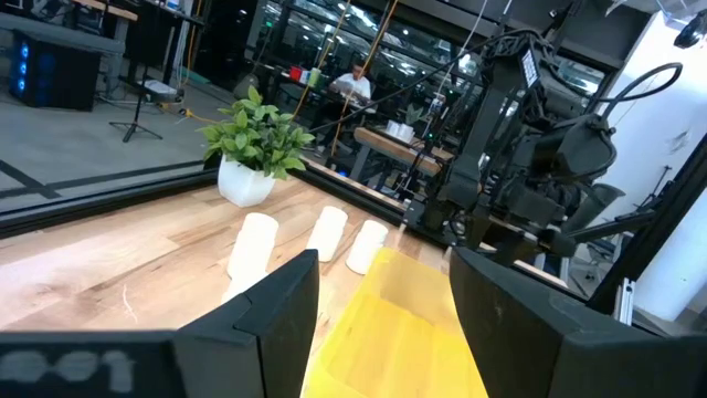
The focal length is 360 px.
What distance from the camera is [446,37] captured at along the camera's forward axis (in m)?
3.30

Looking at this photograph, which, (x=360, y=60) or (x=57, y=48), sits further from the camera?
(x=360, y=60)

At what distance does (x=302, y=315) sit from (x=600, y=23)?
411.1 centimetres

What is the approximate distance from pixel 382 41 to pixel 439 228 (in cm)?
315.6

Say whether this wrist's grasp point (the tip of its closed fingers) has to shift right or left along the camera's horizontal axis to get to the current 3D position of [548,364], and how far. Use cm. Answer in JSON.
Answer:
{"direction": "right", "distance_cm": 2.3}

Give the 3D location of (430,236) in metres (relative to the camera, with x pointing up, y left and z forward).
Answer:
(-0.069, -0.153, 0.738)

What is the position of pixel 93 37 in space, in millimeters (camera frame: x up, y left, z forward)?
(1333, 2120, 2855)

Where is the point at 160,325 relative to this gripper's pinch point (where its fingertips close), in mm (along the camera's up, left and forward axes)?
(-84, 173, 186)

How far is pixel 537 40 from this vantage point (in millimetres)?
601

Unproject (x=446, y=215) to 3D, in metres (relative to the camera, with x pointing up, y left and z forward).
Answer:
(-0.026, -0.188, 0.740)

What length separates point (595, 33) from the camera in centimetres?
318.1

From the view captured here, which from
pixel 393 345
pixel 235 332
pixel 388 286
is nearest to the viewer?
pixel 235 332

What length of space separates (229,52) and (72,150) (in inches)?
88.28

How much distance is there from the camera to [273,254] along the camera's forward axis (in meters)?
0.47

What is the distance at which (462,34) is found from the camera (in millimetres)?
3259

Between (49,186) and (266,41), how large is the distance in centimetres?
267.3

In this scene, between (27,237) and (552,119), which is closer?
(27,237)

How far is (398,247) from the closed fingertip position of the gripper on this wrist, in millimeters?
560

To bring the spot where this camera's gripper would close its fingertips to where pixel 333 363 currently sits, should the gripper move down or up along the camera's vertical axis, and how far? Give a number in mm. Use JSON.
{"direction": "down", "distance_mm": 131}

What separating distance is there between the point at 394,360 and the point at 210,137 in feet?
1.28

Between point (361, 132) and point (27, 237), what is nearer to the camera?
point (27, 237)

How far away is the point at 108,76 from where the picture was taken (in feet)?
10.89

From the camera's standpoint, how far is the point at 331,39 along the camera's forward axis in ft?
11.71

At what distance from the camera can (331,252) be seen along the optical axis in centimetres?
50.5

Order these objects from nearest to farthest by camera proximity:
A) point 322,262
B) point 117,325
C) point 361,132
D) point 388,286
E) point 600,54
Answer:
point 117,325 → point 388,286 → point 322,262 → point 361,132 → point 600,54

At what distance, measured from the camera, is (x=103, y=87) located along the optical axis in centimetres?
337.6

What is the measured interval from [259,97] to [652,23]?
3.95 m
